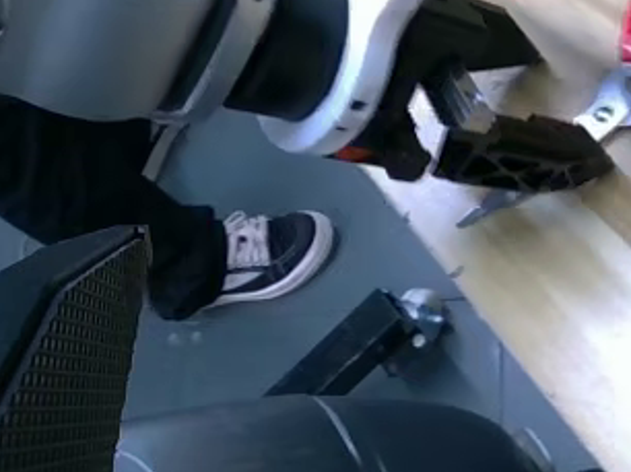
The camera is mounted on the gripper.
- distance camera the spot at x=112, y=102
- The range from the camera to the spot at x=112, y=102 is 20 cm.
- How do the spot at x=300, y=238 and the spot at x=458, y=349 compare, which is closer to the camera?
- Of the spot at x=300, y=238 and the spot at x=458, y=349, the camera is closer to the spot at x=458, y=349.
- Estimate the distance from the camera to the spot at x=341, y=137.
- The camera sees the spot at x=341, y=137 at a depth of 23 cm.
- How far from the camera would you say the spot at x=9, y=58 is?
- Measured from the camera, the spot at x=9, y=58 is 18 cm away.
